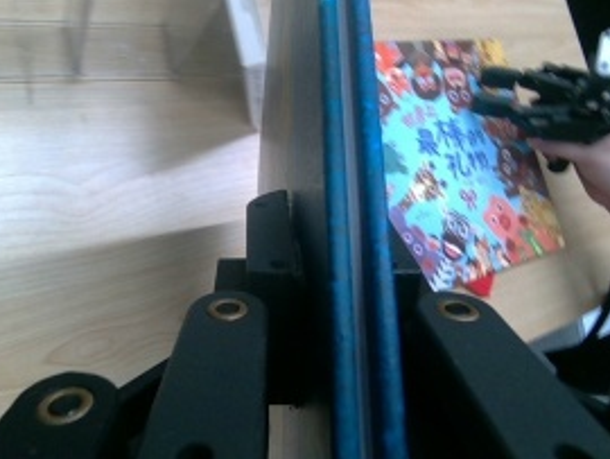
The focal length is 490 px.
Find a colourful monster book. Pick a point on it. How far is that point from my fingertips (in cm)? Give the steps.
Where the fingertips would meet: at (306, 254), depth ≈ 11.2 cm
Colourful monster book: at (473, 220), depth ≈ 50.6 cm
Ahead = object depth - fingertip depth = 50.6 - 11.2 = 39.4 cm
Right of the fingertips ≈ 21.1 cm
Down from the fingertips ≈ -1.1 cm
Total distance = √(ahead² + right² + down²) = √(39.4² + 21.1² + (-1.1)²) = 44.7 cm
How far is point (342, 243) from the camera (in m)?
0.07
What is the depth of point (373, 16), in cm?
53.1
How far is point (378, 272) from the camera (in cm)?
6.9
